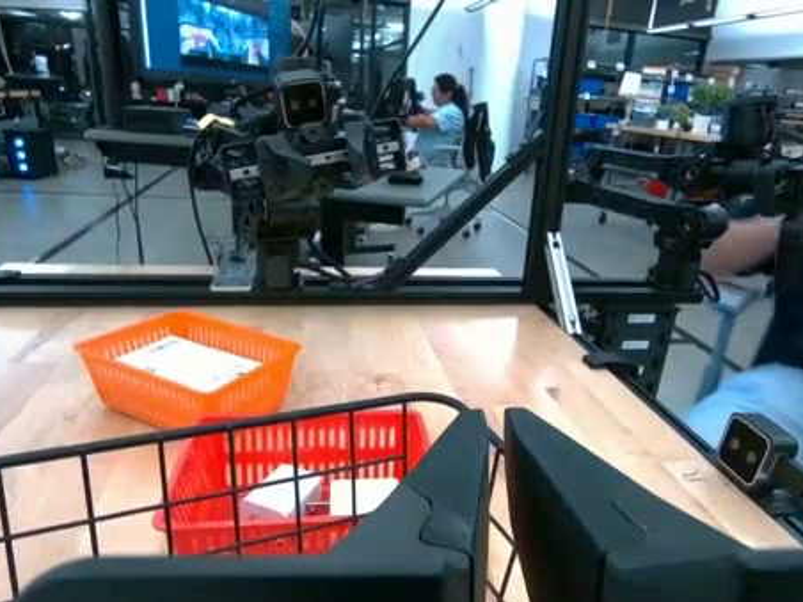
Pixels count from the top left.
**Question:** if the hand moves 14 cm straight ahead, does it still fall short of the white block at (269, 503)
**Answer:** yes

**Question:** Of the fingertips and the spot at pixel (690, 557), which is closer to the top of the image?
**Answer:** the fingertips

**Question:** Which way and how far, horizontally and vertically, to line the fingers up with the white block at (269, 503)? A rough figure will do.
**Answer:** 11 cm left, 17 cm down

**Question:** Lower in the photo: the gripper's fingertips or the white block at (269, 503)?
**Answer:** the white block at (269, 503)

